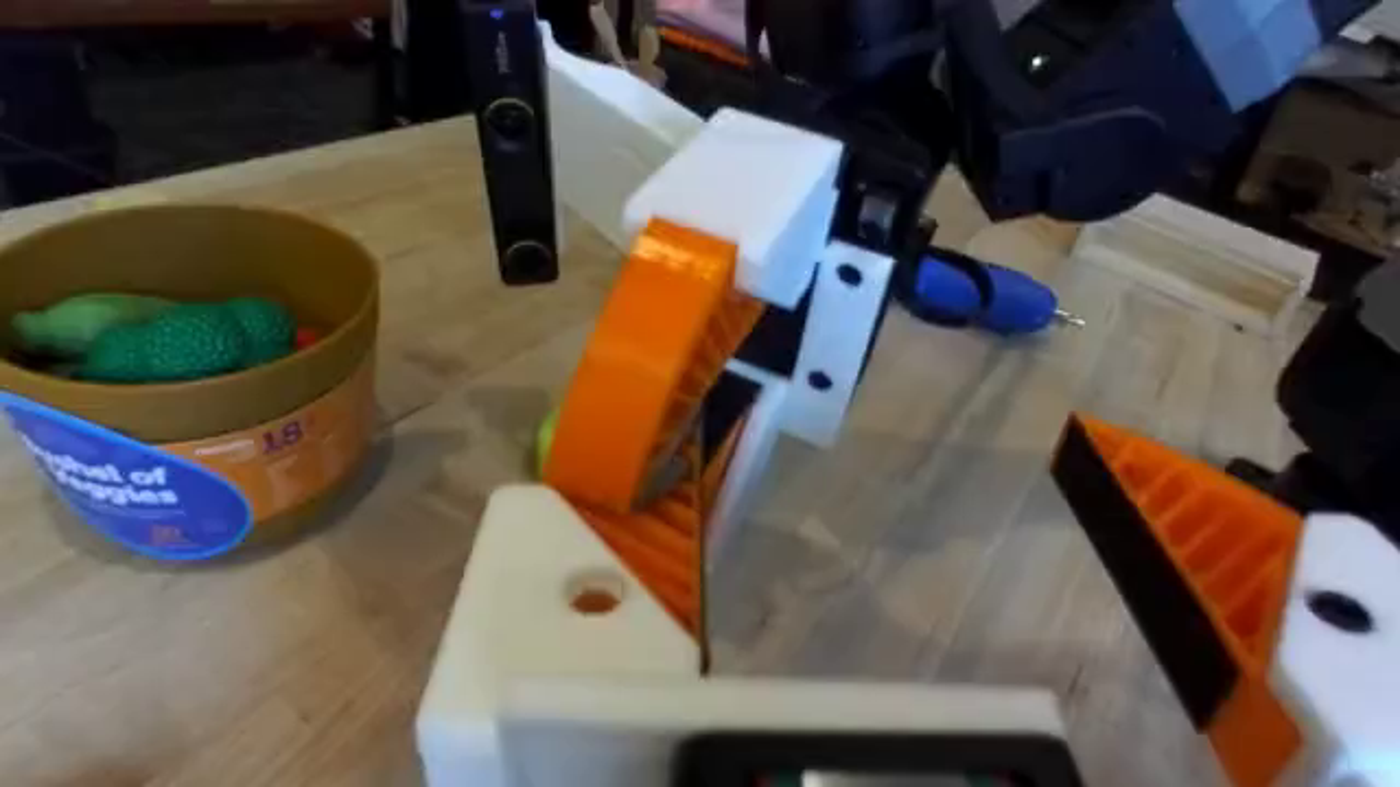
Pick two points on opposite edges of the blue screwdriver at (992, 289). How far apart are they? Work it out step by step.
Real size ≈ 4.5 cm
Edges: (981, 326), (999, 267)
Apparent size = √((999 − 981)² + (326 − 267)²) = 62 px
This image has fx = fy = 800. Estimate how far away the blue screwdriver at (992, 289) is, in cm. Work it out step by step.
Depth = focal length × real size / apparent size = 800 × 4.5 / 62 = 58.1 cm
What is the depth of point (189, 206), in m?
0.357
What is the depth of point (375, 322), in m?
0.333
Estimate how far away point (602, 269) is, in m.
0.586
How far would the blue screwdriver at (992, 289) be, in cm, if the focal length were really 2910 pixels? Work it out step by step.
Depth = focal length × real size / apparent size = 2910 × 4.5 / 62 = 211.2 cm
